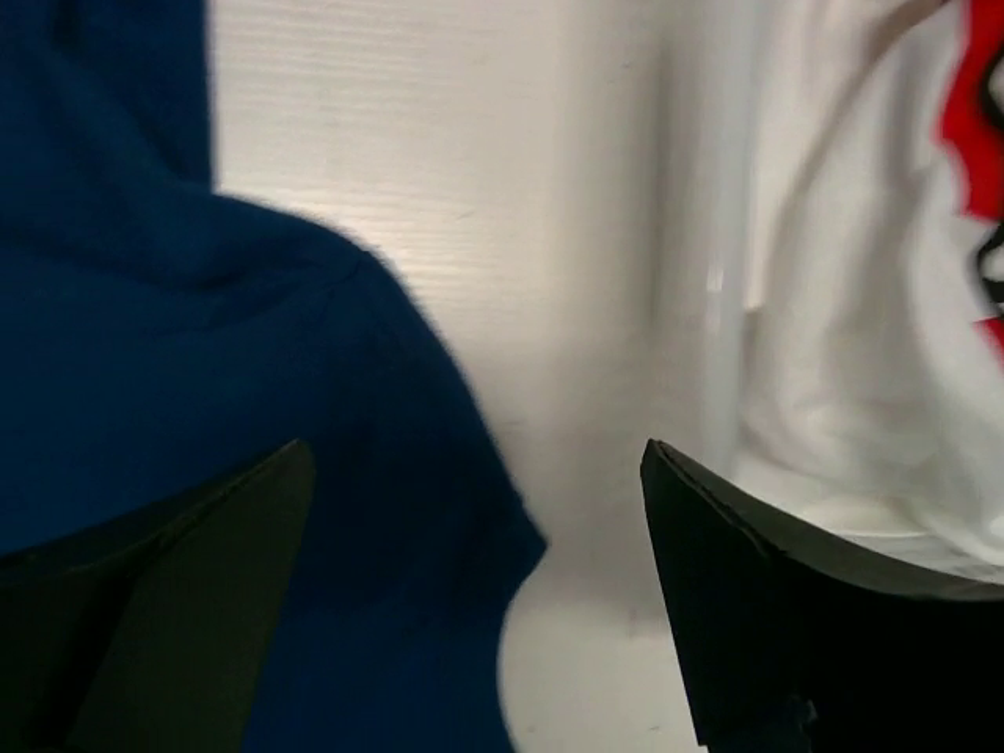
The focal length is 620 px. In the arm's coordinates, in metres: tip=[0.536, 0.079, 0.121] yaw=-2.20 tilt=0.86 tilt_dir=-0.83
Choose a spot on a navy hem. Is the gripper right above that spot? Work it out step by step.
Navy hem: pixel (447, 471)
Where the gripper would land: (430, 413)
Error right in the image ≈ 0.007 m
Error up in the image ≈ -0.025 m
Image right, in the arm's axes = (cos(yaw), sin(yaw)) = (cos(-2.20), sin(-2.20)) = (-0.589, -0.808)
Image up, in the arm's axes = (-sin(yaw), cos(yaw)) = (0.808, -0.589)
Move = error right · image right + error up · image up = 0.007 · (-0.589, -0.808) + (-0.025) · (0.808, -0.589) = (-0.024, 0.009) m
Goal = tip + move = (0.536, 0.079) + (-0.024, 0.009) = (0.512, 0.088) m
Distance to move = √((-0.024)² + 0.009²) = 0.026 m
Lined up (within 0.02 m)? 0.026 ≥ 0.02, so no
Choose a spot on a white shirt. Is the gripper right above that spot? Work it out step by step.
White shirt: pixel (879, 314)
Where the gripper would land: (430, 413)
Error right in the image ≈ 0.122 m
Error up in the image ≈ 0.037 m
Image right, in the arm's axes = (cos(yaw), sin(yaw)) = (cos(-2.20), sin(-2.20)) = (-0.589, -0.808)
Image up, in the arm's axes = (-sin(yaw), cos(yaw)) = (0.808, -0.589)
Move = error right · image right + error up · image up = 0.122 · (-0.589, -0.808) + 0.037 · (0.808, -0.589) = (-0.042, -0.120) m
Goal = tip + move = (0.536, 0.079) + (-0.042, -0.120) = (0.494, -0.041) m
Distance to move = √((-0.042)² + (-0.120)²) = 0.127 m
Lined up (within 0.02 m)? 0.127 ≥ 0.02, so no
